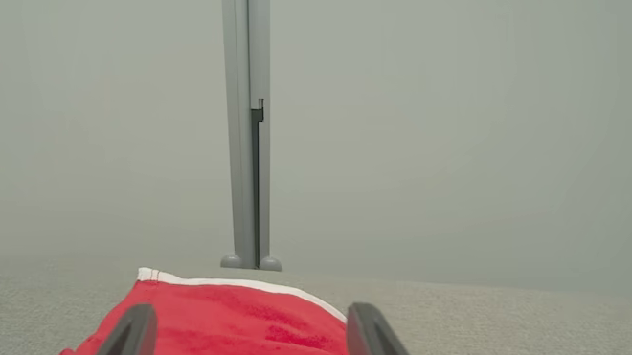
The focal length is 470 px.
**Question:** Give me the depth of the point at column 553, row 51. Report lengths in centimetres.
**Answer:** Maybe 70.3 cm.

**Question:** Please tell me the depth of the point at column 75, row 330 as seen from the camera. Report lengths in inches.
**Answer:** 12.7 in or so.

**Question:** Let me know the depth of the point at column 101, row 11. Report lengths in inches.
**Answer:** Around 28.8 in.

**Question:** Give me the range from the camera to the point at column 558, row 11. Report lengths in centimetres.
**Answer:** Its depth is about 69.2 cm.

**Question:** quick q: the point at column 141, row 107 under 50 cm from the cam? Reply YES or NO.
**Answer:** NO

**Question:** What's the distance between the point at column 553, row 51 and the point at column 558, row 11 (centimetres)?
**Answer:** About 4.6 cm, straight-line.

